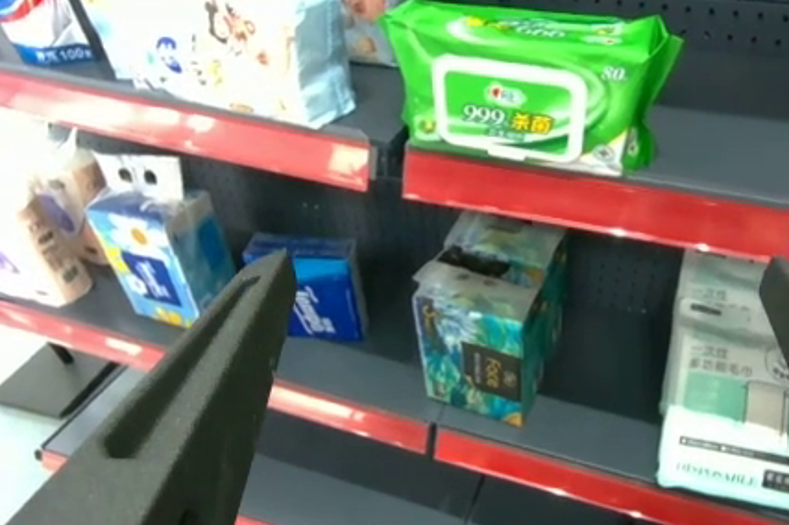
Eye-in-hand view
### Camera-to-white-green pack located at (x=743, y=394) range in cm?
Close to 70.2 cm.

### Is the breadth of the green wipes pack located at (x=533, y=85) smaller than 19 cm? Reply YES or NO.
YES

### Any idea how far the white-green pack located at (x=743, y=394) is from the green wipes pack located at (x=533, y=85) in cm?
The distance is about 46.2 cm.

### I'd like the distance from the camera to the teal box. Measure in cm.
Roughly 64.6 cm.

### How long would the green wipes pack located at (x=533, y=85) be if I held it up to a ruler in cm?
around 18.5 cm

